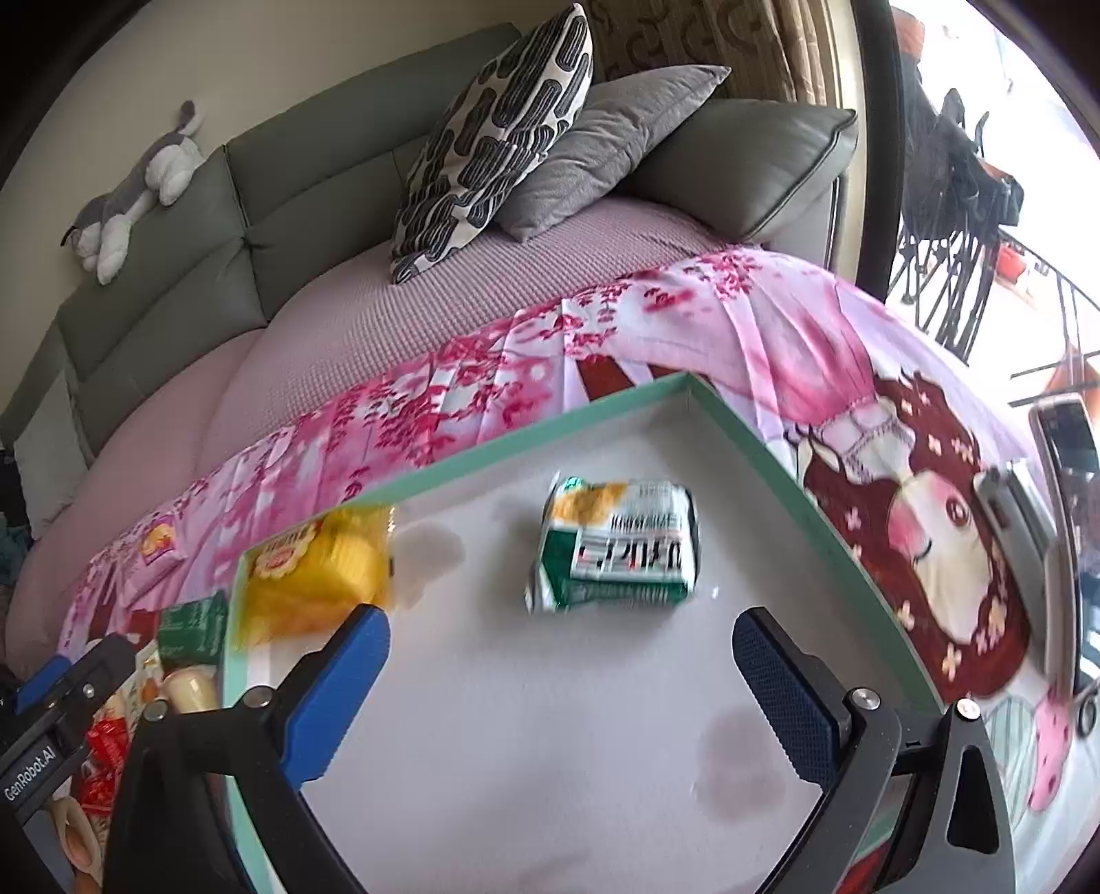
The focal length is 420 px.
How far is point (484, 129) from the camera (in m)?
0.340
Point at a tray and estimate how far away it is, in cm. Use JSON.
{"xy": [593, 746], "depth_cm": 13.9}
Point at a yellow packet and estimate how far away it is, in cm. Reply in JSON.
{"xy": [307, 578], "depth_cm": 16.5}
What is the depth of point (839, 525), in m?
0.170
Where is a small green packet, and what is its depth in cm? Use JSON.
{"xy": [617, 541], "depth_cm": 16.3}
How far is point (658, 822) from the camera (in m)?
0.114
